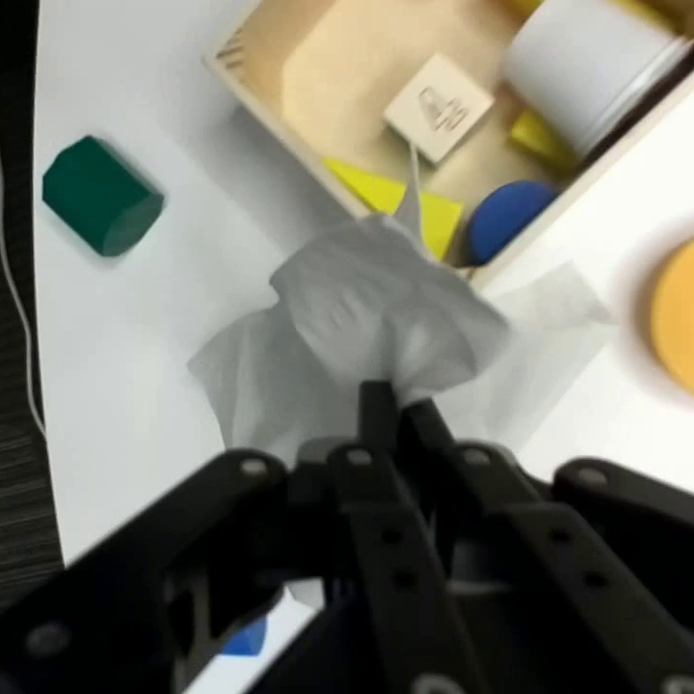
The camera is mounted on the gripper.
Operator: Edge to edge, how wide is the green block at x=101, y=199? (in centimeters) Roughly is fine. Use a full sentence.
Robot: To fit around the green block at x=101, y=199, the fingers should spread 4 cm.
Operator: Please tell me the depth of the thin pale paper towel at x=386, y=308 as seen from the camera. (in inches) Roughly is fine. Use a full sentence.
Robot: From the lens, the thin pale paper towel at x=386, y=308 is about 7 in away.
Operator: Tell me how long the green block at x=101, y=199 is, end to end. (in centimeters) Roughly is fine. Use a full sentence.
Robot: The span of the green block at x=101, y=199 along its longest direction is 5 cm.
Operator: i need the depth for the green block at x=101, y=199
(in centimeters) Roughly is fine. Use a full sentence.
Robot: From the viewpoint of this photo, the green block at x=101, y=199 is 30 cm away.
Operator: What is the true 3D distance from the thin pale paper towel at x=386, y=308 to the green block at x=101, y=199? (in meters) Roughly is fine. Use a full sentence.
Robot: distance from the thin pale paper towel at x=386, y=308 to the green block at x=101, y=199 is roughly 0.17 m
